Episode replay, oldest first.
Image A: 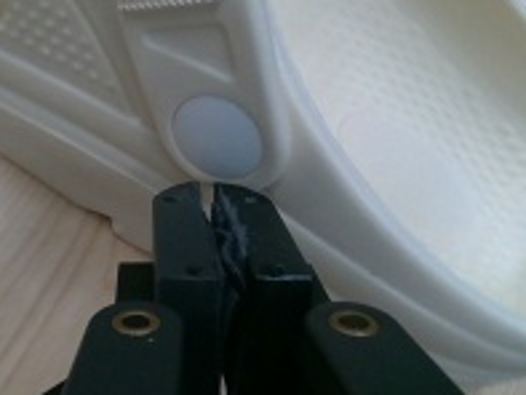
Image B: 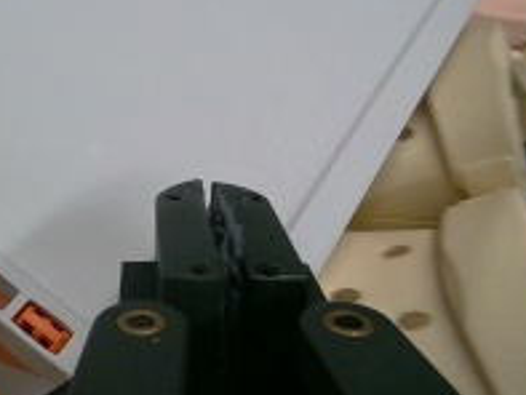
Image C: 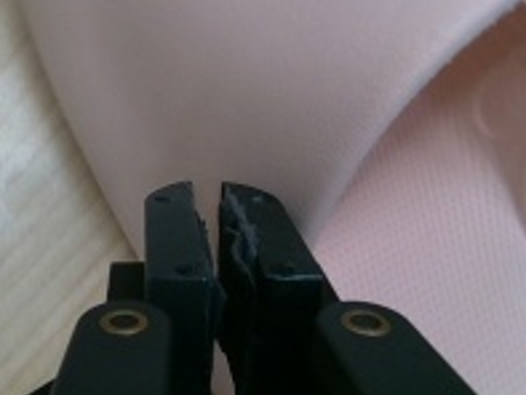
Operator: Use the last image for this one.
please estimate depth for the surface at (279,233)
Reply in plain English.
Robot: Roughly 87 mm.
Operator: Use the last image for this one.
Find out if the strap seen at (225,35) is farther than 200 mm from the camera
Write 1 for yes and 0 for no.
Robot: 0
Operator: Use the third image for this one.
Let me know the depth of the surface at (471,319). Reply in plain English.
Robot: I'd estimate 159 mm.
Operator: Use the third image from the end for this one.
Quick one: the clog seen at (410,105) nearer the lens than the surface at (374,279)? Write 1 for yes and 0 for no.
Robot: 0
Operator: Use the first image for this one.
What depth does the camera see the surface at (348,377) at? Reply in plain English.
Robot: Looks like 65 mm.
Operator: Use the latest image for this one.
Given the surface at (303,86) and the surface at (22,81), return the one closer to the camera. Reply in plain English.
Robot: The surface at (303,86) is the nearer one.
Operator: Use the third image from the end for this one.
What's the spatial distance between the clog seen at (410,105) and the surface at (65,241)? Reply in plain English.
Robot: It comes to 110 mm.
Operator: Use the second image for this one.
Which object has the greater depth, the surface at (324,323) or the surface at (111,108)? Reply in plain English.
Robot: I'd go with the surface at (111,108).
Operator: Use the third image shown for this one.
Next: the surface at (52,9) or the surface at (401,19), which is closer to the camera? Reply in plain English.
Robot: The surface at (401,19), by the look of it.
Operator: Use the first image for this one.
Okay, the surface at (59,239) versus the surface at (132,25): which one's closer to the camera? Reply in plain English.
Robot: The surface at (132,25), by the look of it.
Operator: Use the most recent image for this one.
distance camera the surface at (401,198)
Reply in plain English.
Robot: 167 mm or so.
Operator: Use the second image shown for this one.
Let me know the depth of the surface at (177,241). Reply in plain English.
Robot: It's about 85 mm away.
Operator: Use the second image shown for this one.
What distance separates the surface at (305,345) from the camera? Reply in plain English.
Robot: I'd estimate 71 mm.
